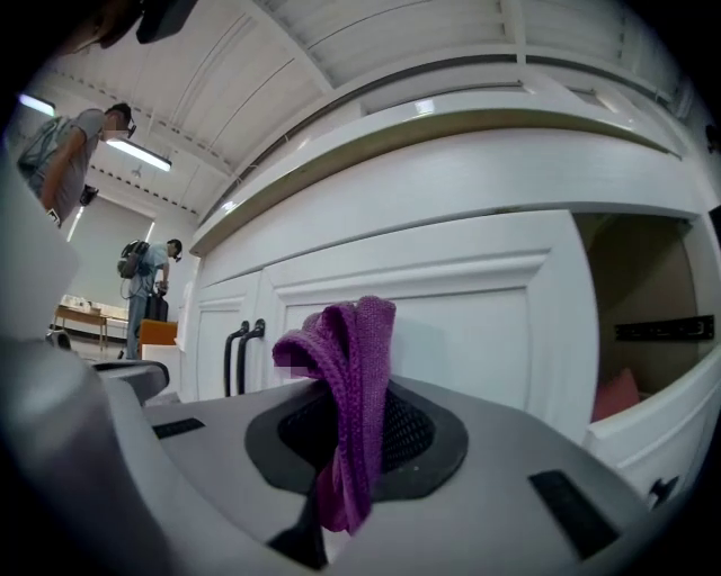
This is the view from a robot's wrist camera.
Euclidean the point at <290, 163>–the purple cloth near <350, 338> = 0.215 meters.
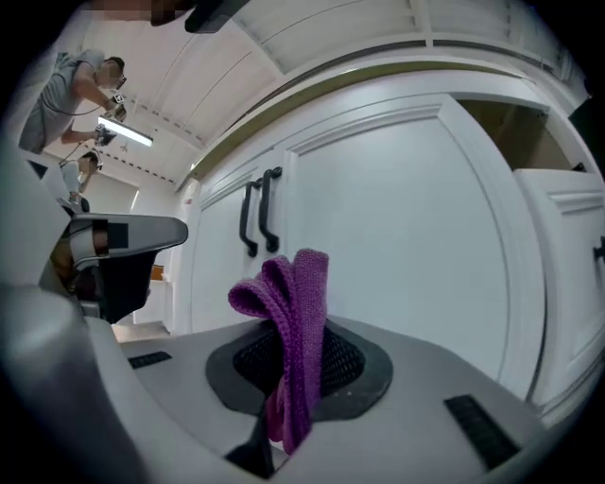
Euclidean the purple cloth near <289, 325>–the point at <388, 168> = 0.161 meters.
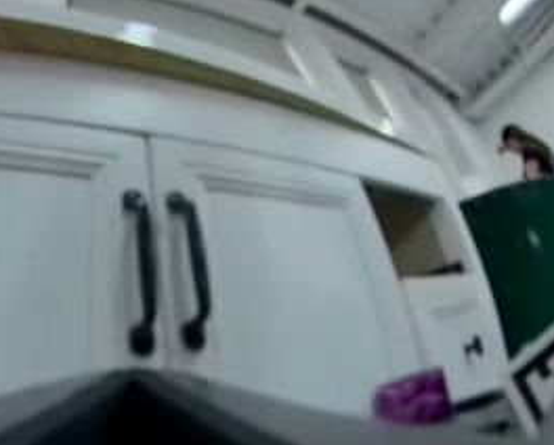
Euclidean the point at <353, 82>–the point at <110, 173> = 2.821 meters.
